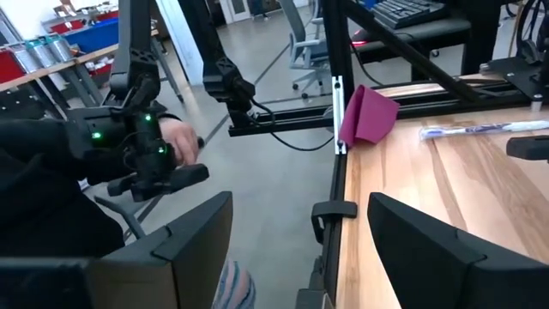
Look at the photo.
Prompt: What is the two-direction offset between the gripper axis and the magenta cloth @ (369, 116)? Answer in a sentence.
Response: Go 0.155 m right and 0.052 m down.

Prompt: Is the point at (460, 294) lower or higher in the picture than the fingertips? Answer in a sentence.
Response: The point at (460, 294) is lower in the picture.

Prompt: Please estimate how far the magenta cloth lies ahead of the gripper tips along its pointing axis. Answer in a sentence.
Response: It's 0.387 m.

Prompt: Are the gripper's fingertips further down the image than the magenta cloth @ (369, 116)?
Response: Yes.

